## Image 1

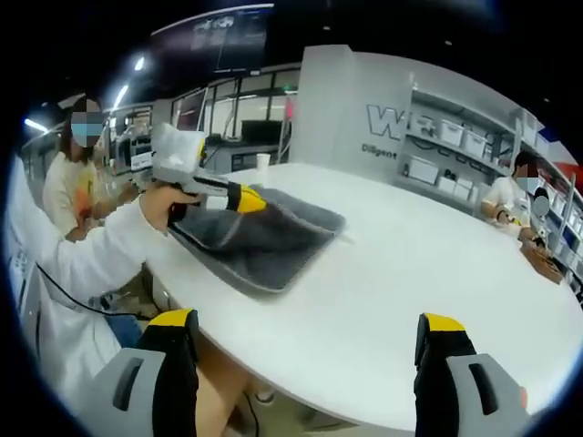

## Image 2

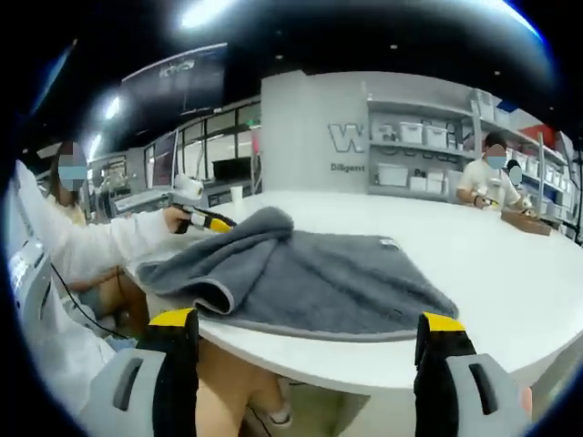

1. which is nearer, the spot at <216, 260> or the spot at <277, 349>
The spot at <277, 349>
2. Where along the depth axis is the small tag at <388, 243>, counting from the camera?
Approx. 0.424 m
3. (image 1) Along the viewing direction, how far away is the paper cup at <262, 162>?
Approx. 0.932 m
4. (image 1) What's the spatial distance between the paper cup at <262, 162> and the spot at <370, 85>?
Approx. 2.418 m
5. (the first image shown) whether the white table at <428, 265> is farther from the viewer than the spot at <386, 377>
Yes
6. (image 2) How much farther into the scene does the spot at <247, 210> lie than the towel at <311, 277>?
Approx. 0.516 m
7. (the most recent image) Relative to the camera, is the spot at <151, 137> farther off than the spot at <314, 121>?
Yes
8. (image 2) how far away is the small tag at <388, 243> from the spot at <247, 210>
Approx. 0.601 m
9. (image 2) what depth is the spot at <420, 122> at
Approx. 2.135 m
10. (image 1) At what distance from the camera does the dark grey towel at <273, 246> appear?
Approx. 0.353 m
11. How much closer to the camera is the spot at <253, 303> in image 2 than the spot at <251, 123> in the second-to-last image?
3.271 m
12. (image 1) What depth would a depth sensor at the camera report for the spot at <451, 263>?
Approx. 0.373 m
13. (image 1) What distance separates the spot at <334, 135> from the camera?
Approx. 2.625 m
